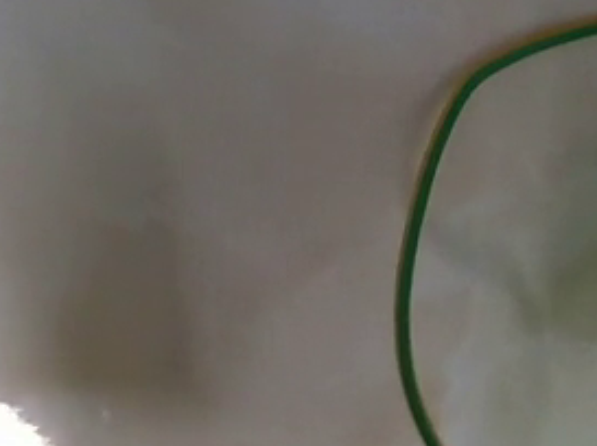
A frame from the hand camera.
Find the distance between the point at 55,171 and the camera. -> 92 millimeters.
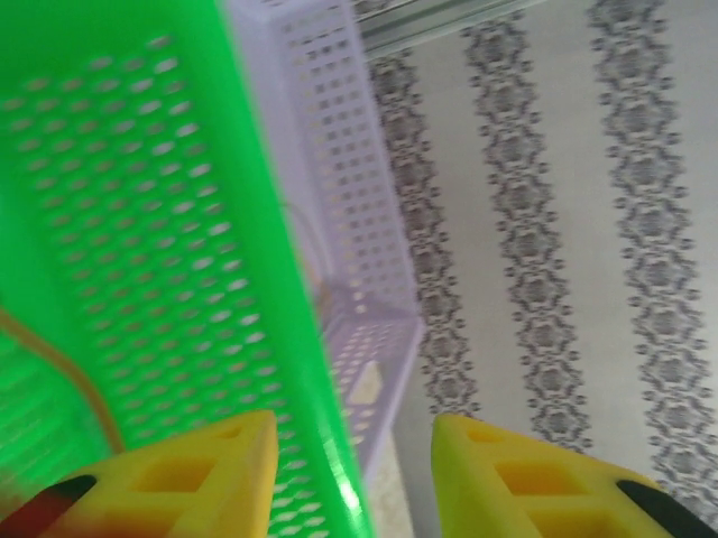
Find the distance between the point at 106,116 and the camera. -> 155 millimeters.
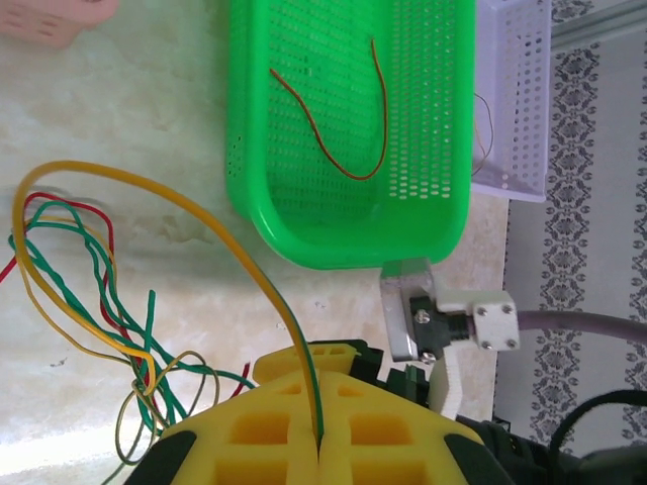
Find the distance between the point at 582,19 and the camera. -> 693 millimeters.
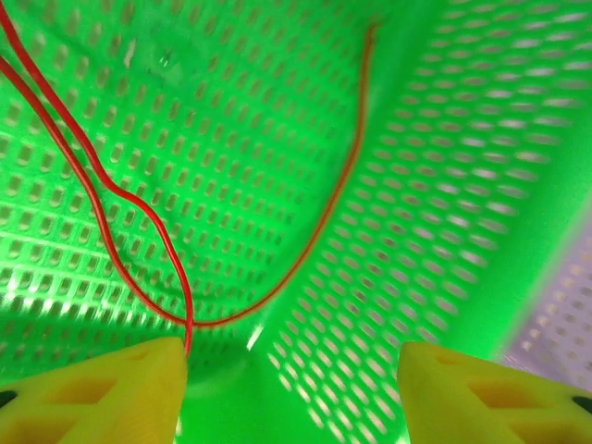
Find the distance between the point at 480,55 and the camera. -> 161 millimeters.
